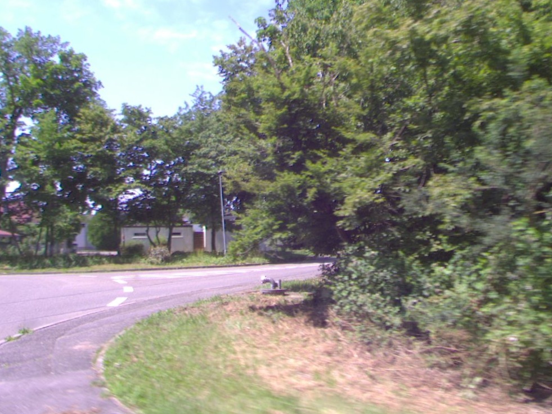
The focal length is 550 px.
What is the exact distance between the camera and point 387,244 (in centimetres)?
1058

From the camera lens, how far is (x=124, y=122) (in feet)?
109

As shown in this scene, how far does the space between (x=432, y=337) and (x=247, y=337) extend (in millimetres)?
2944

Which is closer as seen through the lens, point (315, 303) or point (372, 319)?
point (372, 319)

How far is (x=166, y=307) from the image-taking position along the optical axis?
36.1 ft

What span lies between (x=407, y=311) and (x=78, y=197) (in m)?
31.5

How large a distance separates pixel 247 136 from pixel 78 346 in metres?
5.52

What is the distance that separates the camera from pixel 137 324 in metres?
8.64

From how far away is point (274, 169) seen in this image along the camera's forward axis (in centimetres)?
1183

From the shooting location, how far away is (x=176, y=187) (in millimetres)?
34177

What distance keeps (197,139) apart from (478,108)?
94.6 feet

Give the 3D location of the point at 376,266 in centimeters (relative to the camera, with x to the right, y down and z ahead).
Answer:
(180, 103, 976)

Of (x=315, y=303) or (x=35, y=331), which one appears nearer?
(x=35, y=331)

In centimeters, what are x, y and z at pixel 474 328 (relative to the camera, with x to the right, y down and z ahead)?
(265, 156, 716)

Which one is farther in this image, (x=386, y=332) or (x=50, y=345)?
(x=386, y=332)

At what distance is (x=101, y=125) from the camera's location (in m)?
32.7

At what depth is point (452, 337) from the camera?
7.75m

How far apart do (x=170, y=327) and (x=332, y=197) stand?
4.27m

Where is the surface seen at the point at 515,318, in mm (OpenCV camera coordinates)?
(2937, 1314, 6559)

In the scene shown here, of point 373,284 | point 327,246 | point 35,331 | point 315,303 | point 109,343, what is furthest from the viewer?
point 327,246

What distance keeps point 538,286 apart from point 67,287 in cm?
1414

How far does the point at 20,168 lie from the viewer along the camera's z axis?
34021 mm

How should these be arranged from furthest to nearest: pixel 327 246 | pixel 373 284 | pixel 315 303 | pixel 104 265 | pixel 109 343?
pixel 104 265 > pixel 327 246 > pixel 315 303 > pixel 373 284 > pixel 109 343
